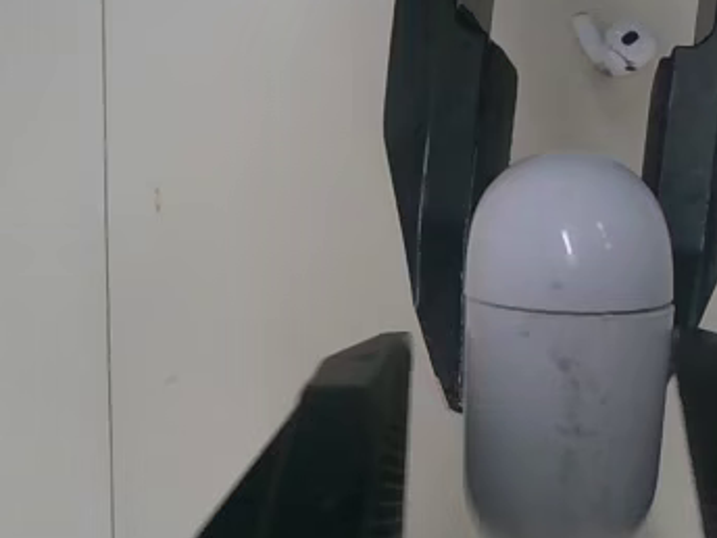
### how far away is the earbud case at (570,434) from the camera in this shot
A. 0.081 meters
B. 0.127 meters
A

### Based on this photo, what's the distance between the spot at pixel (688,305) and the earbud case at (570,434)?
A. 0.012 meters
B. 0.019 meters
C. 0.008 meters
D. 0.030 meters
D

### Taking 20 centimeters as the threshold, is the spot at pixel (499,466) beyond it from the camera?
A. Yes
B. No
B

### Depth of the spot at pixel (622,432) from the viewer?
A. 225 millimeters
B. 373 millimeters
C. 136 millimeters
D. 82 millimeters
D

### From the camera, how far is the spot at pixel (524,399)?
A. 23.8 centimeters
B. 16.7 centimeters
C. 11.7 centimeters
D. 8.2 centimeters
D

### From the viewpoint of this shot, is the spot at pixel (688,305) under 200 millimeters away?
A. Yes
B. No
A

